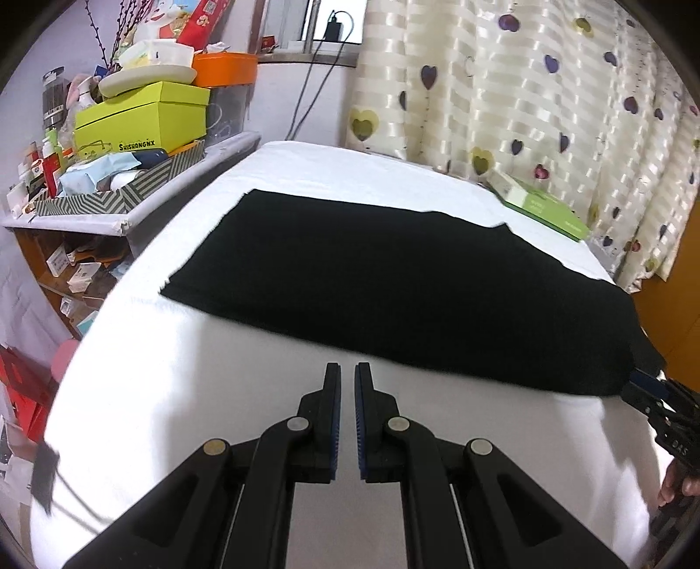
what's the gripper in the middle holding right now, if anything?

nothing

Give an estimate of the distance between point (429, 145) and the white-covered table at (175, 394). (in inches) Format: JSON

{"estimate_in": 24.2}

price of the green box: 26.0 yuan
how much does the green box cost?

the green box costs 26.0 yuan.

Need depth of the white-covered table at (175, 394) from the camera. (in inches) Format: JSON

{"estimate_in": 4.6}

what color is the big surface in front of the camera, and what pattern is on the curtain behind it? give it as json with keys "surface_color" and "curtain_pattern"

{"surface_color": "white", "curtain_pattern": "hearts"}

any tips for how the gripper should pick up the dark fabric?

pinch it by an edge or corner

